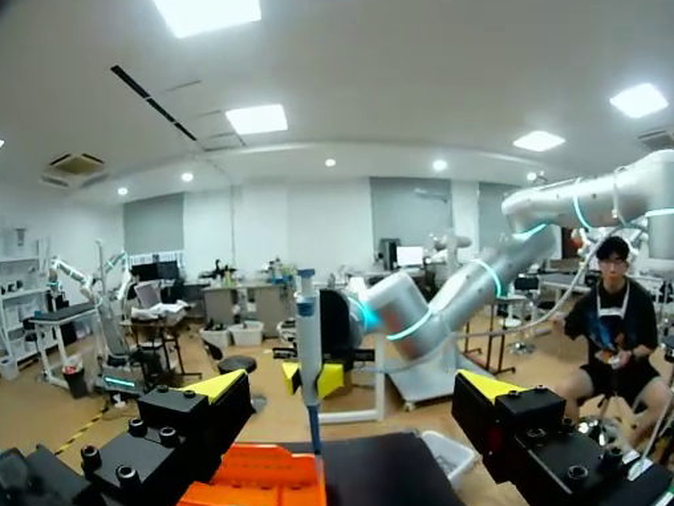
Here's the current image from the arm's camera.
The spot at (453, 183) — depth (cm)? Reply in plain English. The spot at (453, 183) sits about 544cm away.
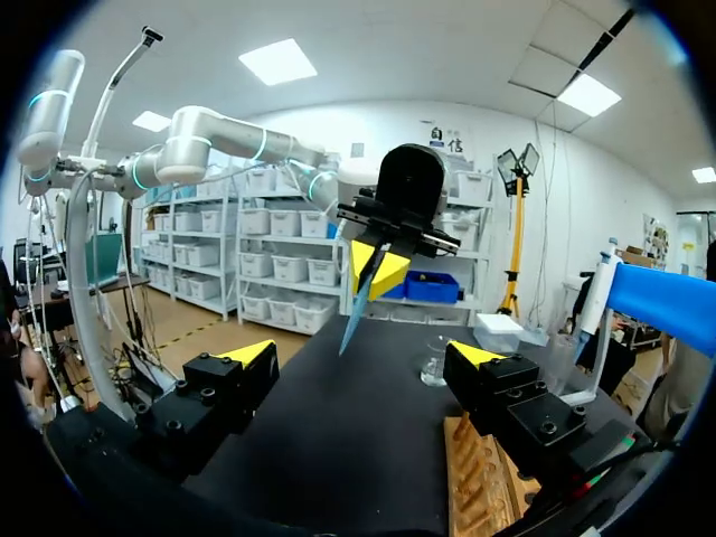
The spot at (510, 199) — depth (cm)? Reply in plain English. The spot at (510, 199) sits about 195cm away.
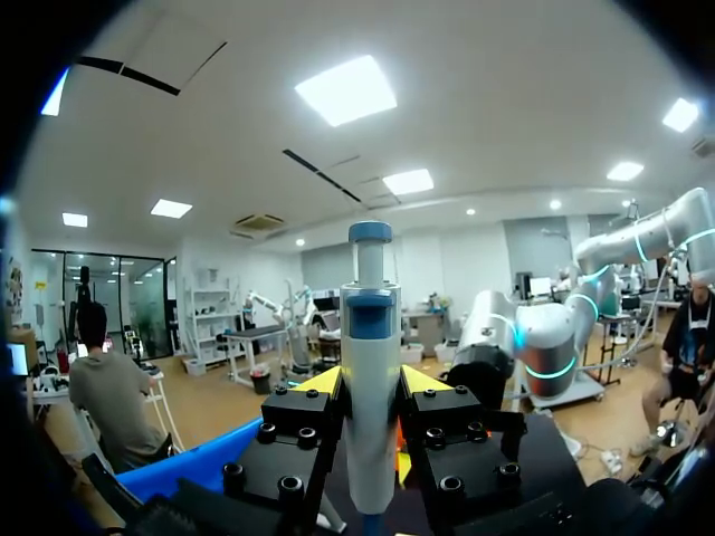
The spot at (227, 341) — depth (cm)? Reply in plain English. The spot at (227, 341) sits about 297cm away.
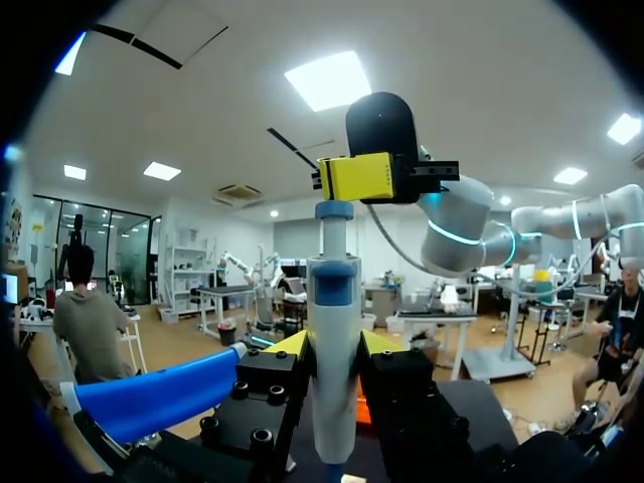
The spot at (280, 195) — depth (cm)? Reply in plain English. The spot at (280, 195) sits about 429cm away.
